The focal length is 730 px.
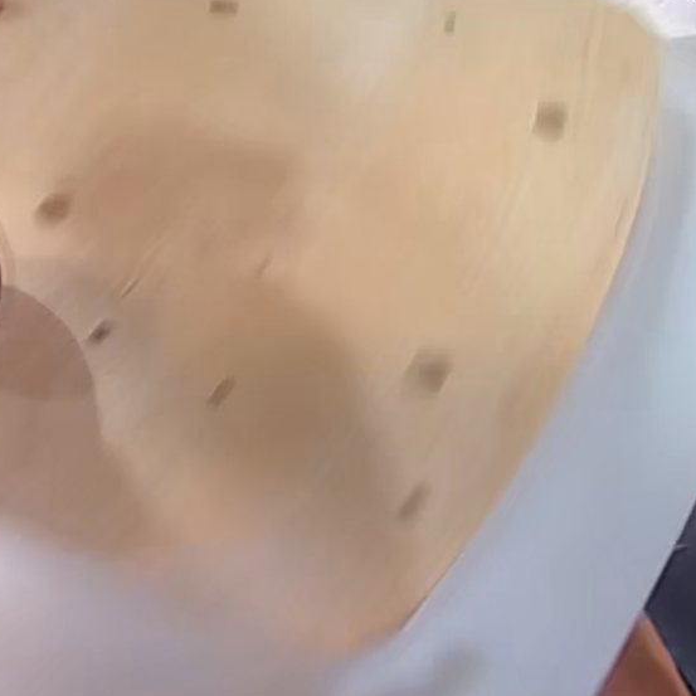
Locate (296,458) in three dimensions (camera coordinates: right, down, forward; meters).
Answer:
(-0.022, 0.049, 0.335)

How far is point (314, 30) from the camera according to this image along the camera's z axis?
1.418 ft

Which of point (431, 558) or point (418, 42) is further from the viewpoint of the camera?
point (418, 42)

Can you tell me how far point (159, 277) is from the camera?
0.38 metres

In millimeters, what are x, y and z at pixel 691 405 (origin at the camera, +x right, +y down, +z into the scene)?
(181, 30, 374)

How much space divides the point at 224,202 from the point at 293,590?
7.72 inches

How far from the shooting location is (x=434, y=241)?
37.0 centimetres

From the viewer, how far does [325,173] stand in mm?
386

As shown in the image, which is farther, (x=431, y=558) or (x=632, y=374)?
(x=632, y=374)

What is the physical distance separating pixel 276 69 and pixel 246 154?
6.4 centimetres

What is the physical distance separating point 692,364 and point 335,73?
0.26 metres

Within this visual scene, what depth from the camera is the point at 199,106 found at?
1.357 feet

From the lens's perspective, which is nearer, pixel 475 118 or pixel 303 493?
pixel 303 493

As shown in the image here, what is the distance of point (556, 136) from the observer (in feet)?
1.30

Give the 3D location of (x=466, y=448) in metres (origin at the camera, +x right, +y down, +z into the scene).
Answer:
(0.054, 0.045, 0.331)

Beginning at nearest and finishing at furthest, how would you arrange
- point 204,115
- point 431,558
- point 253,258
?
point 431,558 → point 253,258 → point 204,115

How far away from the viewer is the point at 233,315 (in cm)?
36.0

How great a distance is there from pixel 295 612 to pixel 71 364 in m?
0.16

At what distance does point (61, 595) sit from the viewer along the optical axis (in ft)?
1.15

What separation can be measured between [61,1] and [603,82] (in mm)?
341

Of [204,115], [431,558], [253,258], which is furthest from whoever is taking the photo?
[204,115]

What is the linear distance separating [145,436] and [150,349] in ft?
0.14

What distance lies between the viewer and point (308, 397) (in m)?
0.34
